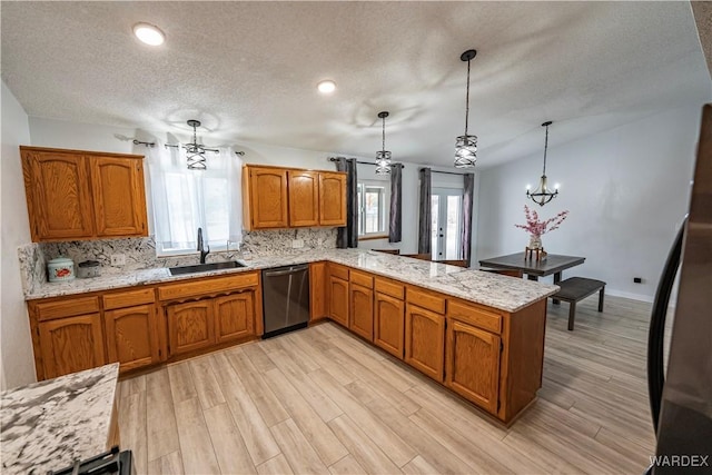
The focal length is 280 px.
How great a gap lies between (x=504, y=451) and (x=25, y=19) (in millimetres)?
3700

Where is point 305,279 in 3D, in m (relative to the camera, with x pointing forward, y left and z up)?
(3.47, 0.62, -0.52)

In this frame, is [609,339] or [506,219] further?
[506,219]

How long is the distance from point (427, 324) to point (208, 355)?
227 centimetres

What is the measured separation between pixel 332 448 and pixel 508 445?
1144 millimetres

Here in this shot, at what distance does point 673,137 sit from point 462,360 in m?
5.18

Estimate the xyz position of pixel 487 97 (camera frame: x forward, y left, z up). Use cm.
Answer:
(299, -140, 149)

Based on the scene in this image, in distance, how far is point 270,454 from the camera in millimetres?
1771

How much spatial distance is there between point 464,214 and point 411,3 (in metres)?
5.50

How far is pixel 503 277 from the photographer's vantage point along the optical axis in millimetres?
2500

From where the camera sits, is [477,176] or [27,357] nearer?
[27,357]

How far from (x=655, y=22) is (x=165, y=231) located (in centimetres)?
478

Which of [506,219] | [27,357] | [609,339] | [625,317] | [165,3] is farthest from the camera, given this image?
[506,219]

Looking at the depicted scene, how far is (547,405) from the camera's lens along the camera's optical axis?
7.19 ft

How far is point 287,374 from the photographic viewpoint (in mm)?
2600

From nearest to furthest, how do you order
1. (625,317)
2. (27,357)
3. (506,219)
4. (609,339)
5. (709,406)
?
(709,406) → (27,357) → (609,339) → (625,317) → (506,219)

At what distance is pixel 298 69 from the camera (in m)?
2.16

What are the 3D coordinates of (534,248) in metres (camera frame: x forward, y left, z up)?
(4.33, -2.75, -0.17)

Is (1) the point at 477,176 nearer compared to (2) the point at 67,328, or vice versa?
(2) the point at 67,328

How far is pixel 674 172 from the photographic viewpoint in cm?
430

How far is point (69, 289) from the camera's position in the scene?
2.22m

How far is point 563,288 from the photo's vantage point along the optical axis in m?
3.79

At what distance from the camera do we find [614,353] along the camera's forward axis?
2.94 meters
